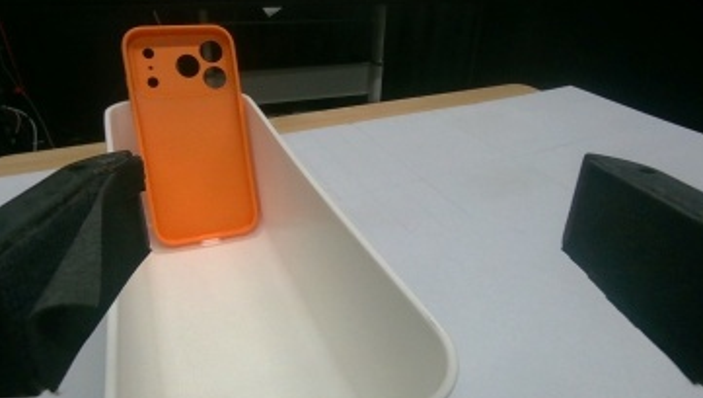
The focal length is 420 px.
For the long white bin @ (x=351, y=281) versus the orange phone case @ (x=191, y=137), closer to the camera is the long white bin.
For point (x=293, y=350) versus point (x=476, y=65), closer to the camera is point (x=293, y=350).
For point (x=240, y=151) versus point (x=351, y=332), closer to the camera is point (x=351, y=332).
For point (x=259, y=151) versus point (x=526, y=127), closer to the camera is point (x=259, y=151).
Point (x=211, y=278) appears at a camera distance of 284 millimeters.
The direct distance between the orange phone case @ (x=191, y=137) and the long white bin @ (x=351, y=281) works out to 184 millimeters.
